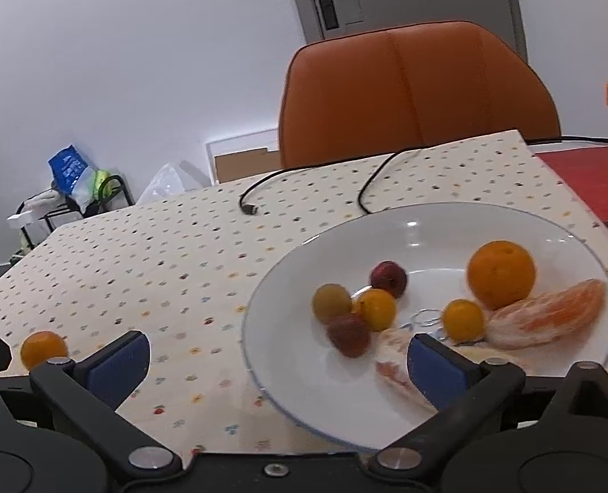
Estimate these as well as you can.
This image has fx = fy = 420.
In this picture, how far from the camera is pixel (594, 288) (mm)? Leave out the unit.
179

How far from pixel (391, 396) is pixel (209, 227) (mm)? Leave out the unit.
309

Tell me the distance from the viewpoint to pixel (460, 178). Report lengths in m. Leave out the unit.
0.420

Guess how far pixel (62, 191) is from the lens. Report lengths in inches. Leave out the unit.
67.0

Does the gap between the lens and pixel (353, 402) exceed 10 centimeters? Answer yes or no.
yes

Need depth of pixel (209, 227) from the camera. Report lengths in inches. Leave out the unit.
18.0

